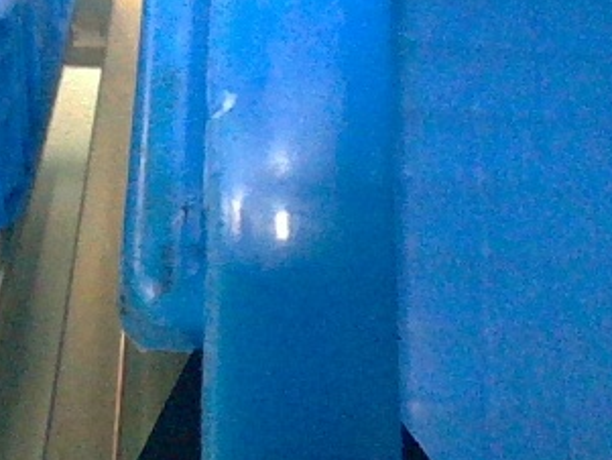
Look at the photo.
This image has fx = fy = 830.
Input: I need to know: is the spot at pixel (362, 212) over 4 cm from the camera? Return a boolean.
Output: True
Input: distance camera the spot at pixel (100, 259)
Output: About 55.6 cm
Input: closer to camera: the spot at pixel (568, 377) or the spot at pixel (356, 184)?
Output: The spot at pixel (356, 184)
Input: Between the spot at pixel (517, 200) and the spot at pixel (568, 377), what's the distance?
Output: About 5.2 cm
